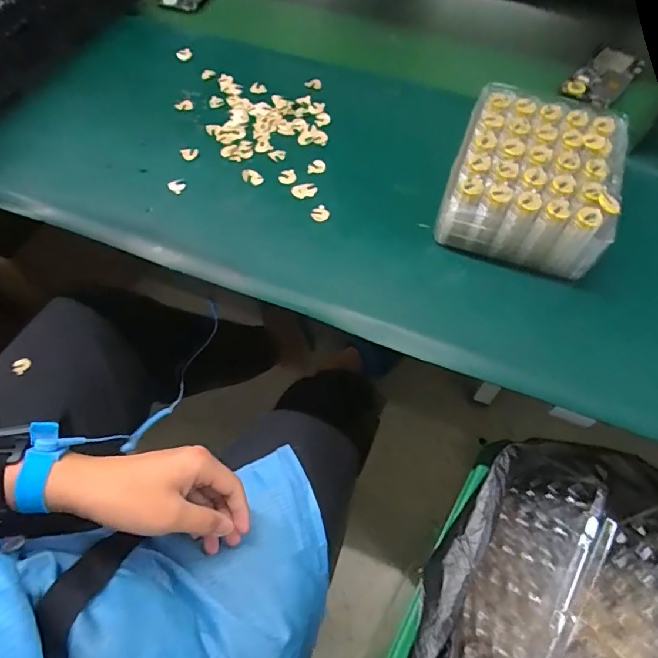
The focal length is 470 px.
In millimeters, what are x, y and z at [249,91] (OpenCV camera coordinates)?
(-99, -297, 584)

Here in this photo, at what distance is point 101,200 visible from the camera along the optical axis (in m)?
0.51

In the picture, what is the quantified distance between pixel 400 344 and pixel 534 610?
10.27 inches

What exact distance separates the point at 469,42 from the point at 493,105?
1.349ft

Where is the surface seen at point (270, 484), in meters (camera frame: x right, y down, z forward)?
(-0.064, 0.171, 0.512)

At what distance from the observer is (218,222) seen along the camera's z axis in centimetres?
47.9

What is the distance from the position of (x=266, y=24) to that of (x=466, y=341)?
655 mm

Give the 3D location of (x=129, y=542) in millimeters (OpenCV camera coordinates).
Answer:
(-184, 198, 431)

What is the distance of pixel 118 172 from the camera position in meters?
0.52

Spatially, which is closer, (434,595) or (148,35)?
(434,595)

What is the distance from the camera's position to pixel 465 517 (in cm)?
42.5

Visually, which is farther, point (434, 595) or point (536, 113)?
point (536, 113)

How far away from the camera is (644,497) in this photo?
1.534ft

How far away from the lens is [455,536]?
0.42 m

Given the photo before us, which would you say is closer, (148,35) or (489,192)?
(489,192)

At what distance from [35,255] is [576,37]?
3.659 ft

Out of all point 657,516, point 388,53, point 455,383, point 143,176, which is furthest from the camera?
point 455,383

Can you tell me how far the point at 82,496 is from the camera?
354mm

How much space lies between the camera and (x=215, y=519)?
1.331 ft

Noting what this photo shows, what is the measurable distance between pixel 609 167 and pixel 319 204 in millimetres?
278

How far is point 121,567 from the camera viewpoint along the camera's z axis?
16.00 inches

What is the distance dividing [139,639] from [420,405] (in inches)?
33.28

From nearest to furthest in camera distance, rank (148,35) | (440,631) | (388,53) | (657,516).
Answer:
(440,631) → (657,516) → (148,35) → (388,53)
